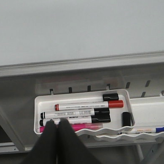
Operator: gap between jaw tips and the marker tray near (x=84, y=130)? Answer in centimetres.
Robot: Close to 29.1 centimetres.
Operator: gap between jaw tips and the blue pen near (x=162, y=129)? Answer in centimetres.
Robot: Close to 38.2 centimetres.
